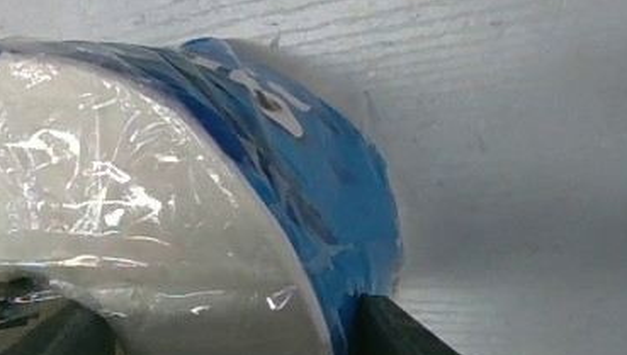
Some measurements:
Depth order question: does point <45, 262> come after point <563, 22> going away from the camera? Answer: No.
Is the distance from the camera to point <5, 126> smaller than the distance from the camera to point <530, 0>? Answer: Yes.
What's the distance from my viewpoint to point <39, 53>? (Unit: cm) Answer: 12.5
